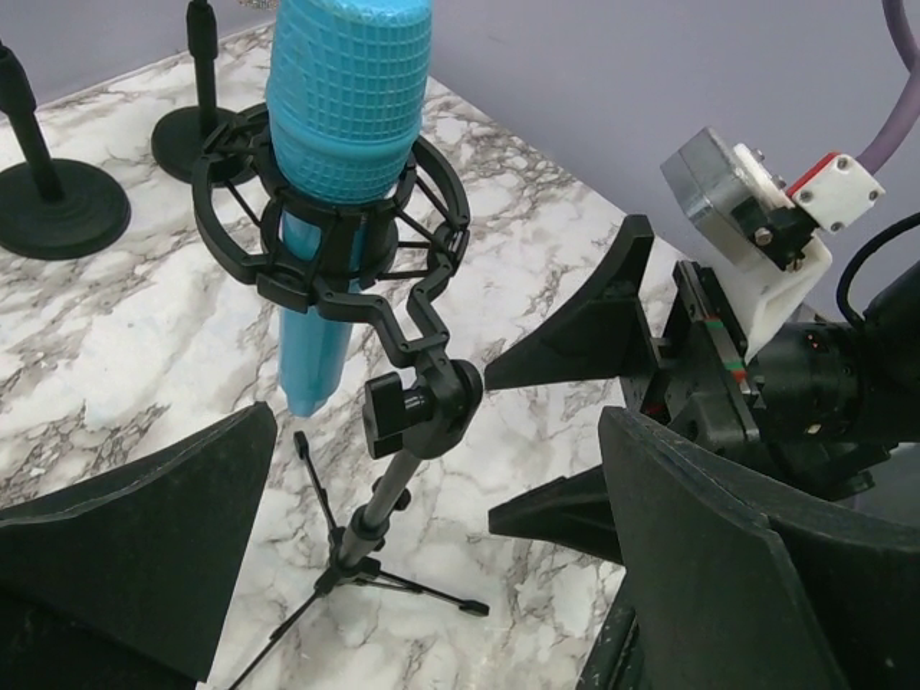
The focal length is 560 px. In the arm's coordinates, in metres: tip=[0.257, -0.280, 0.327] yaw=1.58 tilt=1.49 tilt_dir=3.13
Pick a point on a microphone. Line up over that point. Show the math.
Microphone: at (350, 58)
Spot straight below the gripper: (331, 623)
Gap right in the image ≈ -0.037 m (measured in the arm's xy plane; from this camera angle, the point appears right of the landing spot)
Gap up in the image ≈ 0.068 m
Image right, in the arm's axes = (cos(yaw), sin(yaw)) = (cos(1.58), sin(1.58)) = (-0.009, 1.000)
Image up, in the arm's axes = (-sin(yaw), cos(yaw)) = (-1.000, -0.009)
Move = gap right × image right + gap up × image up = -0.037 × (-0.009, 1.000) + 0.068 × (-1.000, -0.009) = (-0.068, -0.038) m
Goal = tip + move = (0.257, -0.280) + (-0.068, -0.038) = (0.189, -0.318) m
Length of the move = √((-0.068)² + (-0.038)²) = 0.078 m
Lined up before moving (within 0.02 m)? 0.078 ≥ 0.02, so no
